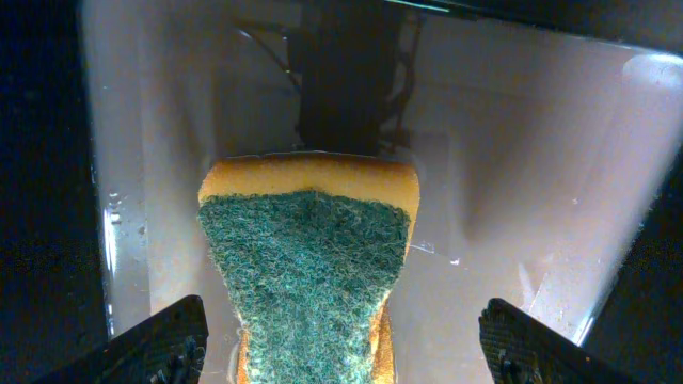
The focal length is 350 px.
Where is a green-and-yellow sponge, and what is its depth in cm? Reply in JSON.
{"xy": [304, 256], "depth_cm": 8.1}
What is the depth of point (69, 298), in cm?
10.4
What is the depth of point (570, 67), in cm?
9.5
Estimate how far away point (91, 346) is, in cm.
11.6
